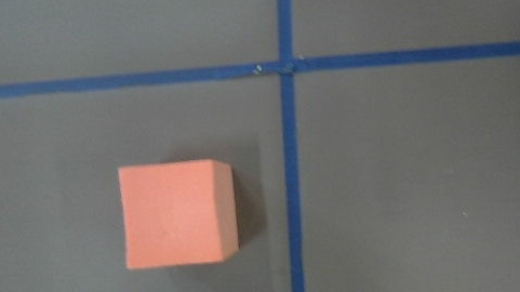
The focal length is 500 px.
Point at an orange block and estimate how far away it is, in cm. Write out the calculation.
Location: (178, 204)
Edges: (174, 162), (183, 264)
Span in the image = √((183 - 174)² + (264 - 162)²) = 102 px
True span ≈ 6.2 cm
Distance = focal length · true span / span in the image = 500 · 6.2 / 102 = 30.4 cm
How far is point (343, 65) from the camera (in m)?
0.354
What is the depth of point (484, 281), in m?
0.360
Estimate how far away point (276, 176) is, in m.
0.360
